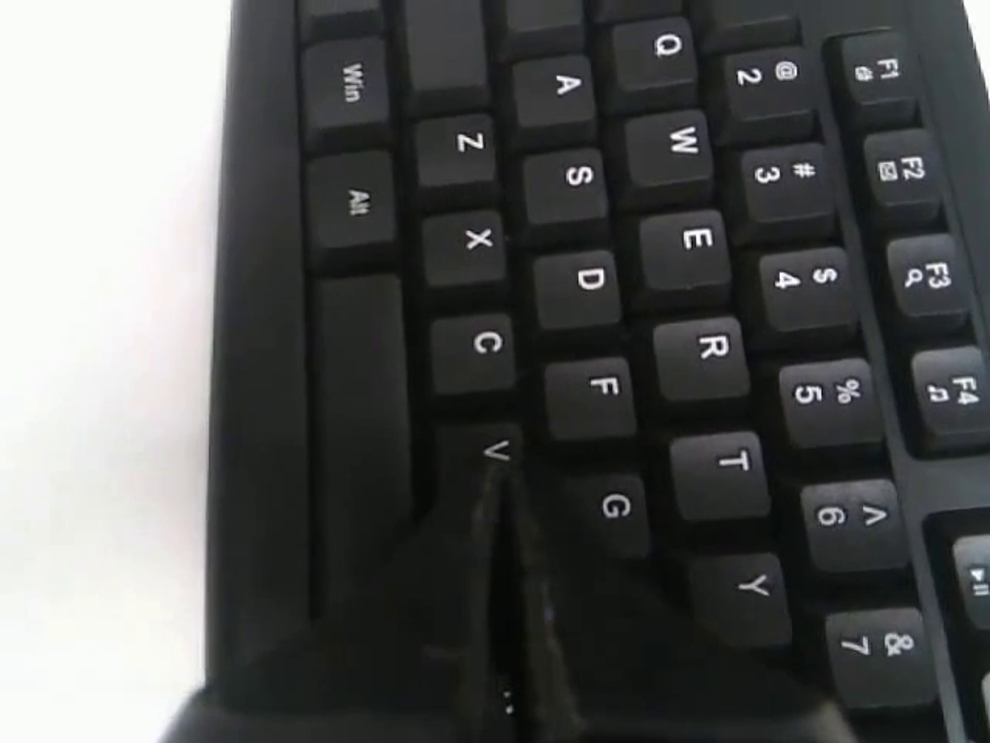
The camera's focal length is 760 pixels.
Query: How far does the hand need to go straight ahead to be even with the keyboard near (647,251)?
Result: 28 mm.
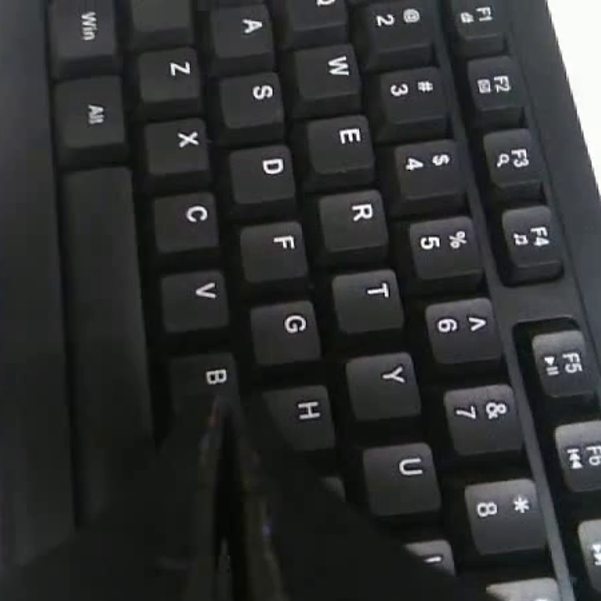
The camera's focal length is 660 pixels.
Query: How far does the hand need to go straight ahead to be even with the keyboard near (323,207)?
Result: 48 mm.
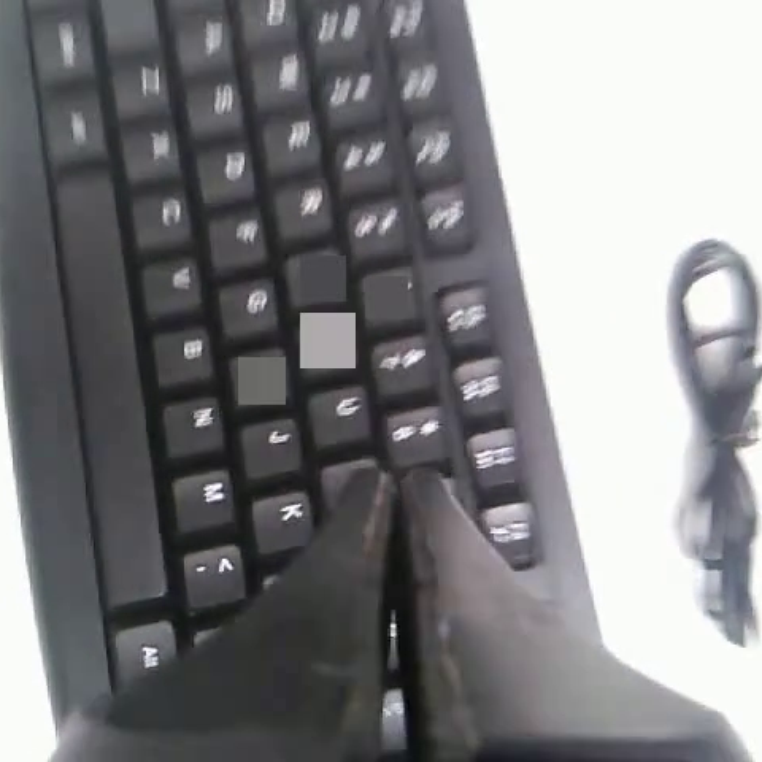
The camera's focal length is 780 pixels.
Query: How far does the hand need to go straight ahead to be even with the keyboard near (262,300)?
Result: 102 mm.
